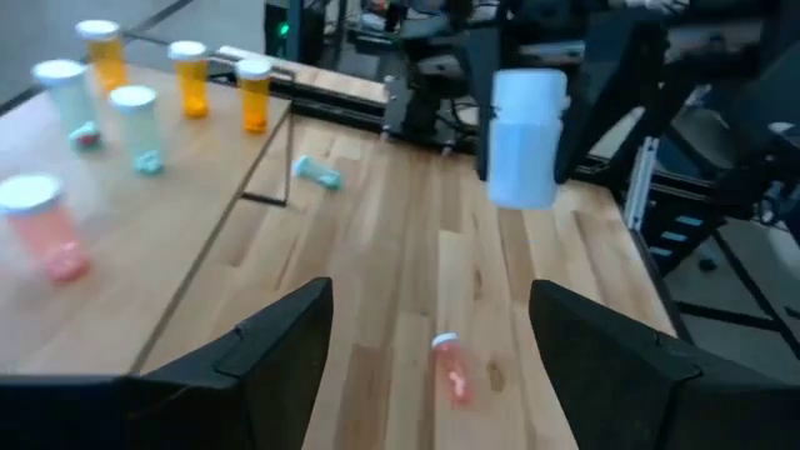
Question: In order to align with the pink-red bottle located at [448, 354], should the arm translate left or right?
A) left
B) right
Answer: B)

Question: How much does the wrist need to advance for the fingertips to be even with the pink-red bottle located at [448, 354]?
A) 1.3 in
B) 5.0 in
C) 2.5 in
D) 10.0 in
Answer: D)

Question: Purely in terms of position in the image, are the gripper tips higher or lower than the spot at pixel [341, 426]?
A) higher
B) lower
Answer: A)

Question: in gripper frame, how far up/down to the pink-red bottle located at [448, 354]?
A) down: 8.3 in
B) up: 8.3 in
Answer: A)

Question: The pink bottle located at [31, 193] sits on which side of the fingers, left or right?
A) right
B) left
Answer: B)

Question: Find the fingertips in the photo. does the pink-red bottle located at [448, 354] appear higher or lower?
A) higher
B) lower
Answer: B)

